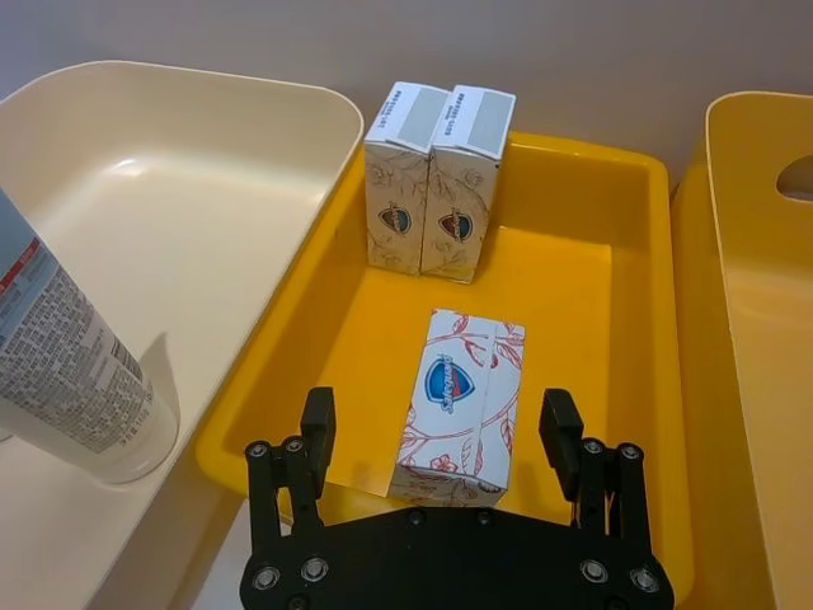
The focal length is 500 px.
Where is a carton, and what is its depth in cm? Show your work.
Position in the image: (452, 463)
Edge pixels: (412, 400), (515, 426)
Size in the image = √((515 - 412)² + (426 - 400)²) = 106 px
Physical size ≈ 3.4 cm
Distance from the camera = focal length · physical size / size in the image = 500 · 3.4 / 106 = 16.0 cm
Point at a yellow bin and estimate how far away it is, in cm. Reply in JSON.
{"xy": [577, 250], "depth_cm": 34.2}
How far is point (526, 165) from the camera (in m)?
0.314
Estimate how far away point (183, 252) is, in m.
0.350
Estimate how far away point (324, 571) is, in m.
0.109
